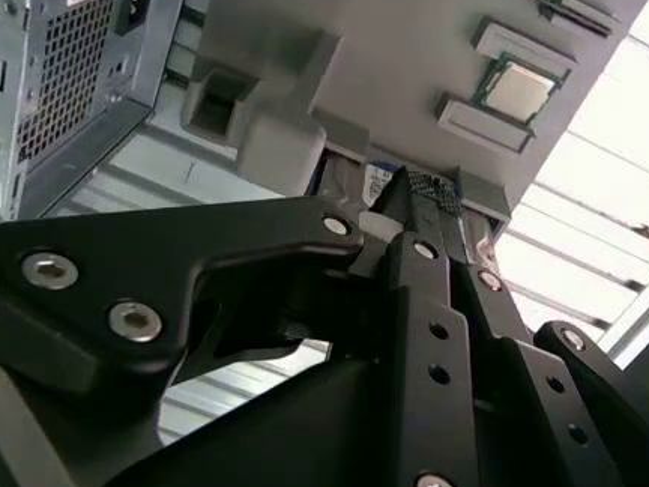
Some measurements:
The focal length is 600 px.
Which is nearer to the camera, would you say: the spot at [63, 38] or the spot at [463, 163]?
the spot at [63, 38]
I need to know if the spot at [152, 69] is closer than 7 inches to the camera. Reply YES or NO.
NO
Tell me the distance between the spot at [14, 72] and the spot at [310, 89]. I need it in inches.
4.4 inches
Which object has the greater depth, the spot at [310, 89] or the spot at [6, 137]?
the spot at [310, 89]
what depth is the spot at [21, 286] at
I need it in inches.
2.8 inches
